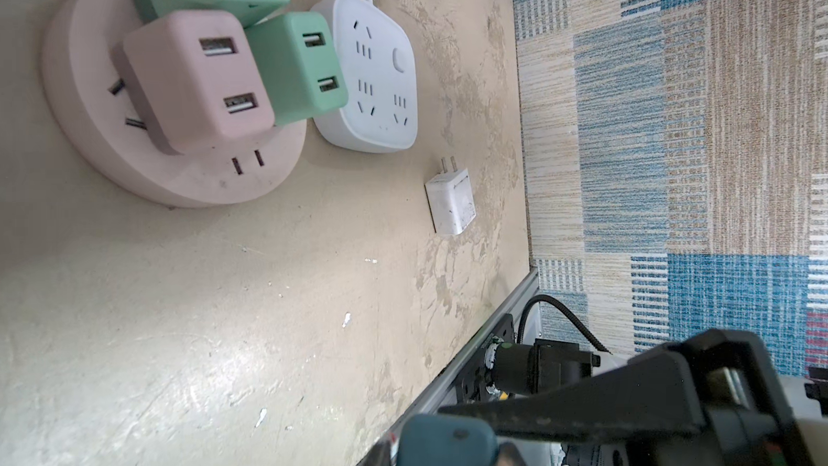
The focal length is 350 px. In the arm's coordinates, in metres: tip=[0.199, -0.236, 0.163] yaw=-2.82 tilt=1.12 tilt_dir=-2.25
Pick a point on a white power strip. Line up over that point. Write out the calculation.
White power strip: at (377, 80)
Where the gripper would land: (163, 342)
Gap right in the image ≈ 0.120 m
Gap up in the image ≈ 0.156 m
Image right, in the arm's axes = (cos(yaw), sin(yaw)) = (cos(-2.82), sin(-2.82)) = (-0.949, -0.316)
Image up, in the arm's axes = (-sin(yaw), cos(yaw)) = (0.316, -0.949)
Move = gap right × image right + gap up × image up = 0.120 × (-0.949, -0.316) + 0.156 × (0.316, -0.949) = (-0.065, -0.186) m
New position = tip + move = (0.199, -0.236) + (-0.065, -0.186) = (0.134, -0.422) m
Length of the move = √((-0.065)² + (-0.186)²) = 0.197 m
Lined up before the move (within 0.02 m)? 0.197 ≥ 0.02, so no
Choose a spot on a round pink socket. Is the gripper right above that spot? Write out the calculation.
Round pink socket: at (180, 177)
Where the gripper would land: (163, 342)
Gap right in the image ≈ -0.008 m, after correcting for the viewing angle (in raw pixels, the point is right of the landing spot)
Gap up in the image ≈ 0.071 m
Image right, in the arm's axes = (cos(yaw), sin(yaw)) = (cos(-2.82), sin(-2.82)) = (-0.949, -0.316)
Image up, in the arm's axes = (-sin(yaw), cos(yaw)) = (0.316, -0.949)
Move = gap right × image right + gap up × image up = -0.008 × (-0.949, -0.316) + 0.071 × (0.316, -0.949) = (0.030, -0.065) m
New position = tip + move = (0.199, -0.236) + (0.030, -0.065) = (0.229, -0.301) m
Length of the move = √(0.030² + (-0.065)²) = 0.072 m
Lined up (within 0.02 m)? 0.072 ≥ 0.02, so no
